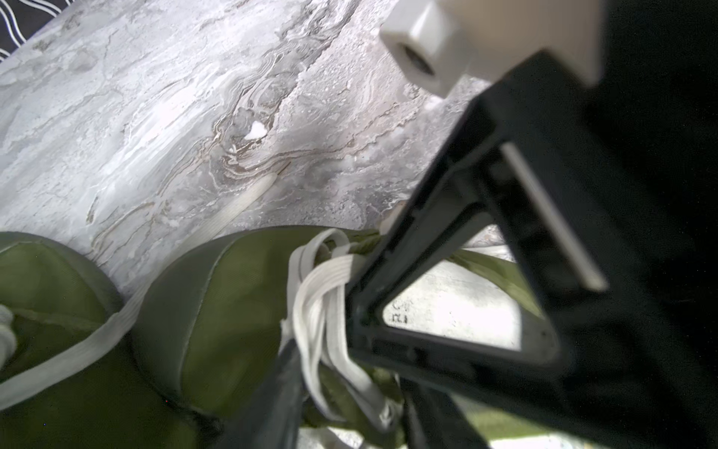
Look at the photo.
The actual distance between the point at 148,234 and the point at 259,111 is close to 13.7 centimetres.
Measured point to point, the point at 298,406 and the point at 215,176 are 19.0 centimetres apart.
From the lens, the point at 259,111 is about 24.5 centimetres away.
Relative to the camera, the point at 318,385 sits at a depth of 8.7 centimetres.
